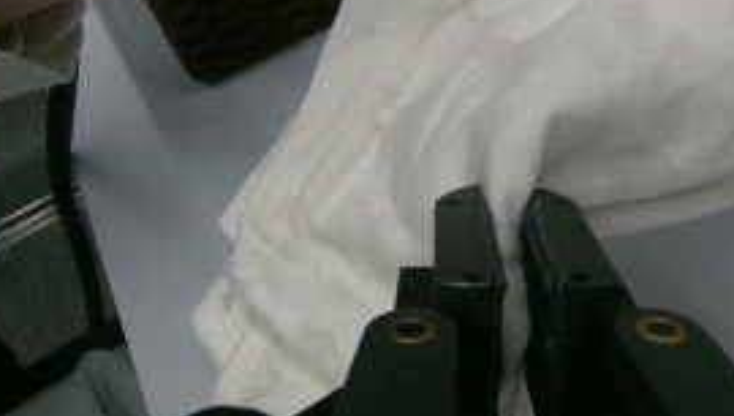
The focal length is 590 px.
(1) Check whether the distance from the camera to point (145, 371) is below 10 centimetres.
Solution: no
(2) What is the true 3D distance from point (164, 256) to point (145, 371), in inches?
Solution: about 2.1 inches
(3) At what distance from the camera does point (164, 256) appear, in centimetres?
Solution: about 27.7 centimetres
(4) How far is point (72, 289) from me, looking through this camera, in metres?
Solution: about 1.193 metres
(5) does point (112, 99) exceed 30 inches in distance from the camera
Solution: no
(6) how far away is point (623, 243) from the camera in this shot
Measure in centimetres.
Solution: about 21.8 centimetres
